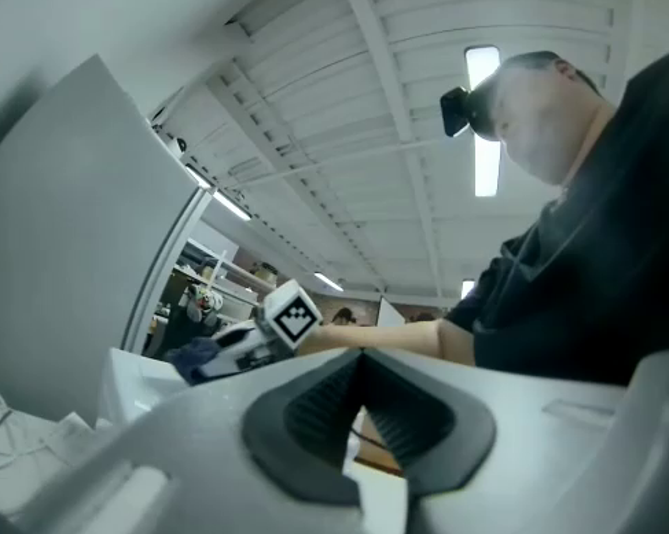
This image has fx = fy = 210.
real distance point column 348, row 76 to point column 388, row 135: 2 ft
point column 411, row 231 → point column 496, row 180 length: 5 ft
point column 463, row 238 rearward offset from point column 496, row 180: 5 ft
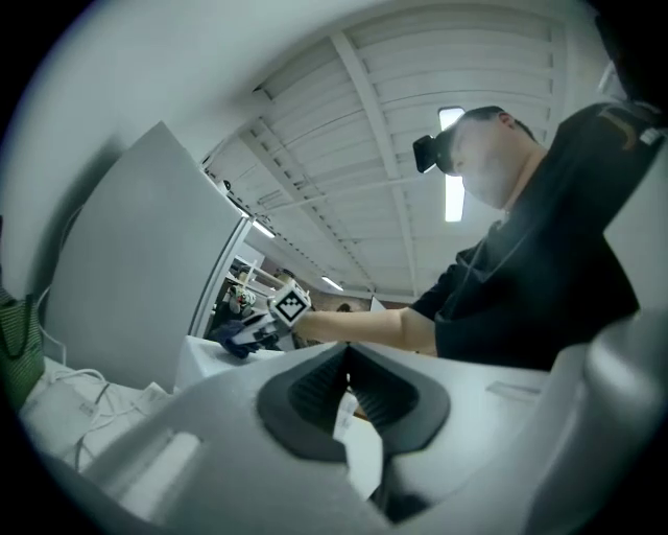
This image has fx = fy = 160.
real distance point column 295, row 247 to point column 338, row 143: 10 ft
point column 251, row 178 → point column 425, row 231 length: 10 ft
point column 283, row 238 rearward offset from point column 251, row 178: 5 ft
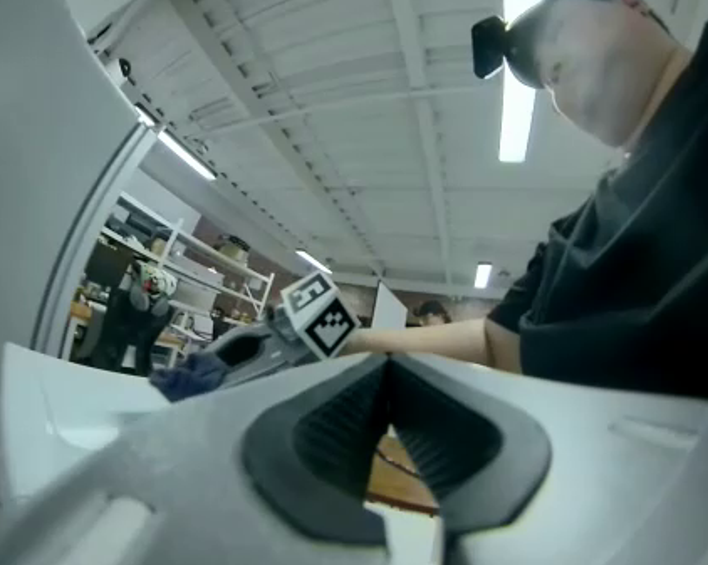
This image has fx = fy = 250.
real distance point column 378, row 111 to point column 487, row 220: 6 ft
point column 272, row 160 → point column 435, row 233 length: 8 ft
point column 435, row 233 rearward offset from point column 197, row 27: 8 ft
